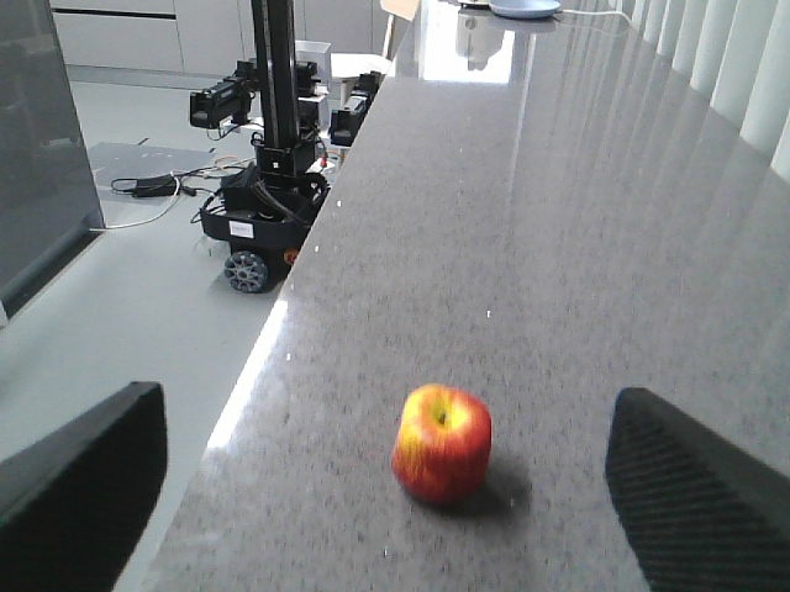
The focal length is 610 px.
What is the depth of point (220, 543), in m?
0.398
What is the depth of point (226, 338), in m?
1.910
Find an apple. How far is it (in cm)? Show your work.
Location: (442, 443)
Edge pixels: (429, 502), (457, 389)
Size in the image = √((457 - 429)² + (502 - 389)²) = 116 px
Physical size ≈ 7.7 cm
Depth = focal length · physical size / size in the image = 610 · 7.7 / 116 = 40.5 cm
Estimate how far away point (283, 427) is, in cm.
48.3
